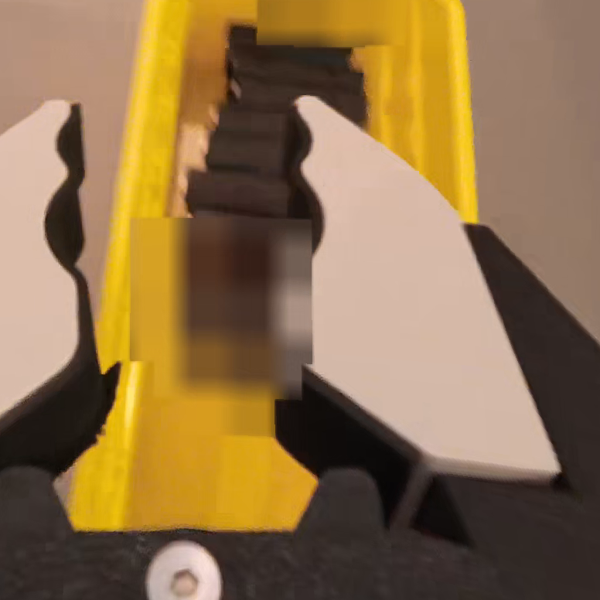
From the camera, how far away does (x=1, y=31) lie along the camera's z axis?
27.0cm

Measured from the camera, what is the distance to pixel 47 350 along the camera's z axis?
0.238 feet

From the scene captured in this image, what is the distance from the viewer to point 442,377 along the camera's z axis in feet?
0.26

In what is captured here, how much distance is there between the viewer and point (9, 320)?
74mm

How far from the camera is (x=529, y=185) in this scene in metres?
0.32

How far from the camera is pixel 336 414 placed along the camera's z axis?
0.244ft

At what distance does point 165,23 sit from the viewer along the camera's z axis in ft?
0.65
